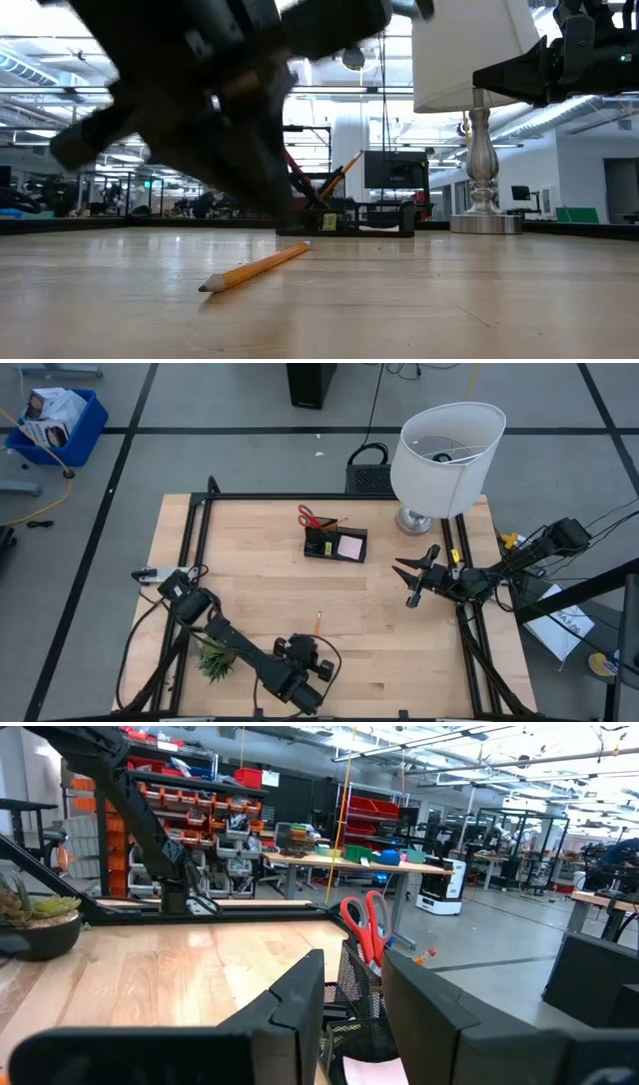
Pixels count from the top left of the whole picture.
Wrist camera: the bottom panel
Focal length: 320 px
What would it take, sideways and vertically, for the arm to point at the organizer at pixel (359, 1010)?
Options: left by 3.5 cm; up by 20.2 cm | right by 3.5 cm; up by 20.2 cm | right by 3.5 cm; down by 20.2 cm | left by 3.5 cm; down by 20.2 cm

right by 3.5 cm; down by 20.2 cm

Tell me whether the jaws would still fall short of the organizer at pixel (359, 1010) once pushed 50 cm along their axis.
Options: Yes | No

No

